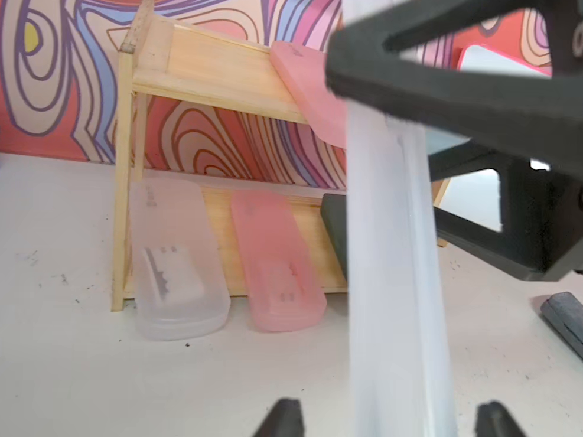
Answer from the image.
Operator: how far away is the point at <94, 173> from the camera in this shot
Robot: 0.591 metres
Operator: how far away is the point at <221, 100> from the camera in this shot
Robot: 0.327 metres
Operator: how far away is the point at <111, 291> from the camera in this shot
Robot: 0.445 metres
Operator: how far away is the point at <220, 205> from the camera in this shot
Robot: 0.551 metres
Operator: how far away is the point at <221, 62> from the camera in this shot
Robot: 0.399 metres
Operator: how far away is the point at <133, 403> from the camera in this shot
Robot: 0.360 metres
